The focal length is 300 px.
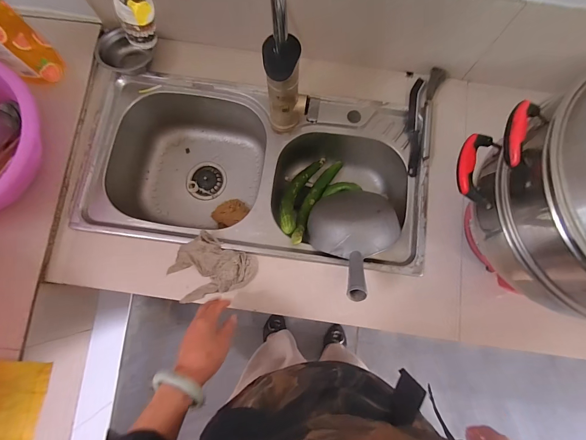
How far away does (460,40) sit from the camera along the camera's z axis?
59.8cm

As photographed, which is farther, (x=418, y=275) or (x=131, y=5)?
(x=418, y=275)

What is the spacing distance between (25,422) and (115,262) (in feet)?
1.010

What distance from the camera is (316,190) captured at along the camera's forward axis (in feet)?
2.438

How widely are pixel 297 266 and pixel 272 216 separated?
4.63 inches

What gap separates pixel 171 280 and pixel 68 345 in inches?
12.60

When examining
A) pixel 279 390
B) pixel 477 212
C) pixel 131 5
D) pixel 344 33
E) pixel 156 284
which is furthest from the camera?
pixel 344 33

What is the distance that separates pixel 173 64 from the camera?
0.657 m

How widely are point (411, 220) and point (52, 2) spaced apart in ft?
3.595

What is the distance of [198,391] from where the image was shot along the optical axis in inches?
15.61

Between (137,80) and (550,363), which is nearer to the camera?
(137,80)

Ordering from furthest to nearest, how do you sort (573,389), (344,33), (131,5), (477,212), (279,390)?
(573,389) → (344,33) → (477,212) → (279,390) → (131,5)

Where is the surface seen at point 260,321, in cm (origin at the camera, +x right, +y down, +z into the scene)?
(-13.2, 41.3, 122.8)

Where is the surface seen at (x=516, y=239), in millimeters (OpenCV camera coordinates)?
(297, 26, 401)

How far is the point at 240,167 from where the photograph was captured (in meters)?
0.812

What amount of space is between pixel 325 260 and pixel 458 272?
26.9 cm

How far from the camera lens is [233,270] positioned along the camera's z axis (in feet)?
1.925

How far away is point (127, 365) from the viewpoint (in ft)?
3.798

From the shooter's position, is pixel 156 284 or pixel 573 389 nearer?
pixel 156 284

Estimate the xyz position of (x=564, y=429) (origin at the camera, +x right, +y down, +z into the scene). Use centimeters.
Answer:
(100.6, 77.7, 111.7)

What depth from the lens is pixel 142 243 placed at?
612 millimetres

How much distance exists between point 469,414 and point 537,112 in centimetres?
119.7

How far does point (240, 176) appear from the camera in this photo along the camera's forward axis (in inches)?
31.83
